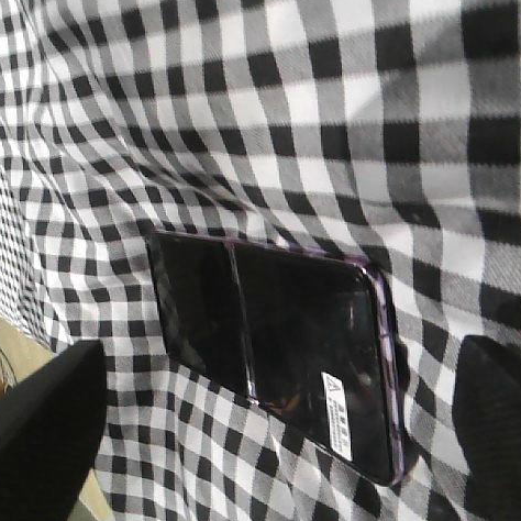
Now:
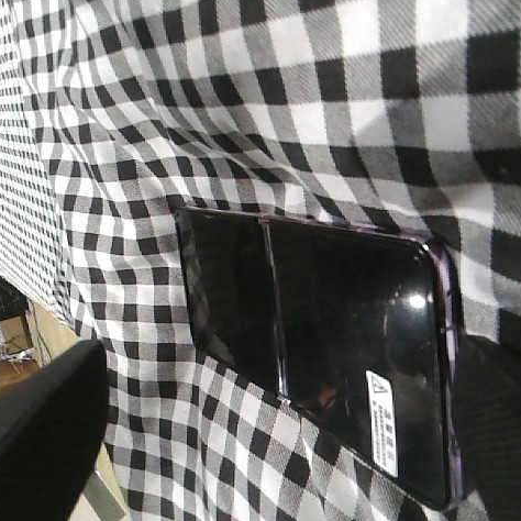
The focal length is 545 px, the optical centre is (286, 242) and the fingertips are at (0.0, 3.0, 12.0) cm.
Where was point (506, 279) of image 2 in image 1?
[424, 297]
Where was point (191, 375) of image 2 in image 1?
[166, 383]
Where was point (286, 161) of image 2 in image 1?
[247, 198]
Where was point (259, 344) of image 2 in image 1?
[228, 351]
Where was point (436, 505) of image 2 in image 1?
[383, 481]
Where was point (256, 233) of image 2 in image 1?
[222, 255]
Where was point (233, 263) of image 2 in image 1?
[201, 279]
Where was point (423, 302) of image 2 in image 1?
[365, 314]
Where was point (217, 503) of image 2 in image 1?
[196, 498]
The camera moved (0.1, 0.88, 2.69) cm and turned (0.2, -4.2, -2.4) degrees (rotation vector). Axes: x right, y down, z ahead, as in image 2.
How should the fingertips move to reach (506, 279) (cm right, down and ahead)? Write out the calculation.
Same point in image 1: (424, 297)
Lens distortion: small
Corrected for the turn = (424, 297) rotated by (-0.2, 4.2, 2.4) degrees = (465, 307)
Disparity in x = 465 - 506 = -41 px
Pixels from centre = 465 - 286 = 179 px
Depth = (focal length * move right - pixels from centre * move ahead) / disparity = (545 * 0.1 - 179 * 2.69) / (-41) = (54.5 - 481.51) / (-41) = -427.01 / (-41) = 10.4 cm
Right of the camera = (x - centre x) * depth / focal length = (506 - 286) * 10.4 / 545 = 4.2 cm
Down from the camera = (y - centre y) * depth / focal length = (279 - 242) * 10.4 / 545 = 0.7 cm
Offset = (right, down, depth) - fingertips = (4.2, 0.7, 10.4) - (0.0, 3.0, 12.0) = (4.2, -2.3, -1.6) cm
Is that point where the fingertips would close? no
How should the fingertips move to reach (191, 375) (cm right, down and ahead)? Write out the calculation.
Same point in image 1: (166, 383)
Lens distortion: small
Corrected for the turn = (166, 383) rotated by (-0.2, 4.2, 2.4) degrees = (201, 379)
Disparity in x = 201 - 191 = 10 px
Pixels from centre = 201 - 286 = -85 px
Depth = (focal length * move right - pixels from centre * move ahead) / disparity = (545 * 0.1 - (-85) * 2.69) / 10 = (54.5 - (-228.65)) / 10 = 283.15 / 10 = 28.3 cm
Right of the camera = (x - centre x) * depth / focal length = (191 - 286) * 28.3 / 545 = -4.9 cm
Down from the camera = (y - centre y) * depth / focal length = (375 - 242) * 28.3 / 545 = 6.9 cm
Offset = (right, down, depth) - fingertips = (-4.9, 6.9, 28.3) - (0.0, 3.0, 12.0) = (-4.9, 3.9, 16.3) cm
Is that point where the fingertips would close? no
